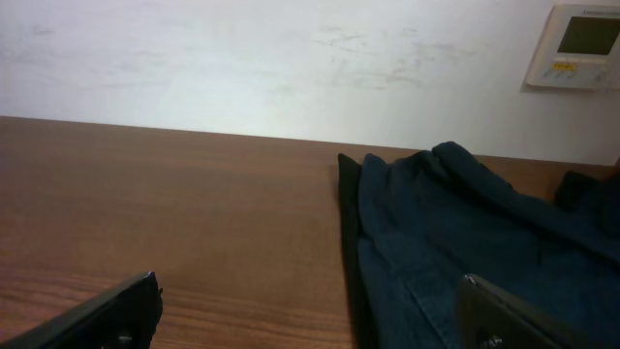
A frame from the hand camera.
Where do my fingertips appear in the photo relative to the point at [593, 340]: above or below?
Above.
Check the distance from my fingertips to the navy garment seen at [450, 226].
341 mm.
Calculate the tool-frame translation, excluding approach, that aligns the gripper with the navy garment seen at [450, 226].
Right 175 mm, down 148 mm.
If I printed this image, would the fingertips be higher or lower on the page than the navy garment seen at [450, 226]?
Lower.
